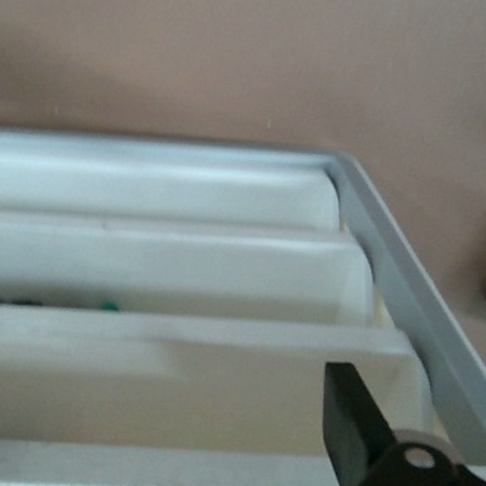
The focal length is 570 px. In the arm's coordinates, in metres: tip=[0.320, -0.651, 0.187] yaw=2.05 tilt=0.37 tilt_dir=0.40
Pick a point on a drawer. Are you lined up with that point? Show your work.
Drawer: at (103, 256)
Spot straight below the gripper: (184, 146)
Offset right in the picture ≈ -0.036 m
Offset up in the picture ≈ -0.023 m
Picture right, in the arm's axes = (cos(yaw), sin(yaw)) = (cos(2.05), sin(2.05)) = (-0.461, 0.887)
Picture up, in the arm's axes = (-sin(yaw), cos(yaw)) = (-0.887, -0.461)
Move = offset right * picture right + offset up * picture up = -0.036 * (-0.461, 0.887) + (-0.023) * (-0.887, -0.461) = (0.037, -0.021) m
New position = tip + move = (0.320, -0.651) + (0.037, -0.021) = (0.357, -0.672) m
Distance to move = sqrt(0.037^2 + (-0.021)^2) = 0.043 m
Lined up (within 0.02 m)? 0.043 >= 0.02, so no
